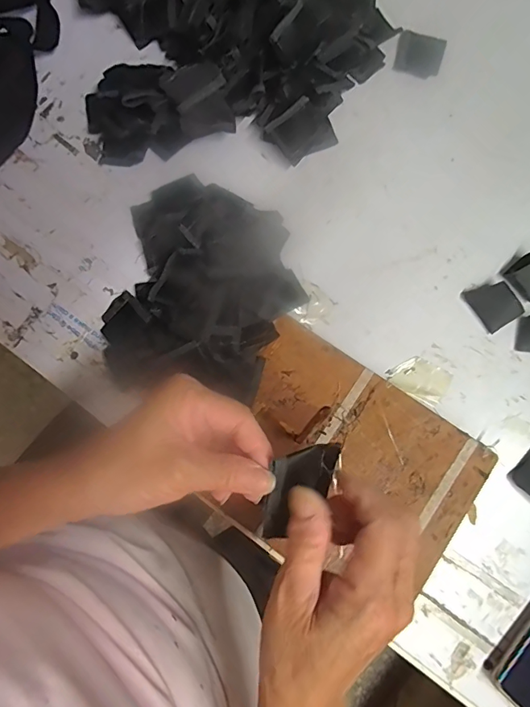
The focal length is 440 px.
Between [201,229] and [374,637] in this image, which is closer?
[374,637]

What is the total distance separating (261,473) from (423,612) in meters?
0.25

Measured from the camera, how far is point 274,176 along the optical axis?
0.46 meters

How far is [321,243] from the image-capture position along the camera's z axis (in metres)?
0.44

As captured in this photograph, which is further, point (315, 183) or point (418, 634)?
point (315, 183)

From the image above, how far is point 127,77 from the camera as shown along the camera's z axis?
464 millimetres

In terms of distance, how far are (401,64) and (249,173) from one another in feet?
0.70

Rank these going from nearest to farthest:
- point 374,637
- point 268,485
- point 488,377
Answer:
point 374,637, point 268,485, point 488,377

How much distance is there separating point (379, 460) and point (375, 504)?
180 millimetres

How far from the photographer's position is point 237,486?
0.778ft

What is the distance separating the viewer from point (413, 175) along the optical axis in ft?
1.51

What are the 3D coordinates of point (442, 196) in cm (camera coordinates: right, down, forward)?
(18.3, -16.2, 45.8)

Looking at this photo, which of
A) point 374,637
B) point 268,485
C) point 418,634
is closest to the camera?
point 374,637

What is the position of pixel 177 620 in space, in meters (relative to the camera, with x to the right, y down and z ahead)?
(-0.061, 0.186, 0.309)

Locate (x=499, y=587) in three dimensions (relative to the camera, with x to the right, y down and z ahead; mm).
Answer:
(200, 200, 380)

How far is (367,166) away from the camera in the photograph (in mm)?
460

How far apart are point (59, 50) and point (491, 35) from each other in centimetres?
48.3

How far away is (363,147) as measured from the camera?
0.46m

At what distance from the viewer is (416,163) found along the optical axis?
0.47 metres

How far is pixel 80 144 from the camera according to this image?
0.48m

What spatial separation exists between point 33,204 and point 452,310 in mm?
442

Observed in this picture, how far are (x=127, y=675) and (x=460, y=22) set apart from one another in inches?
26.54

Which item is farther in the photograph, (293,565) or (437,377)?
(437,377)
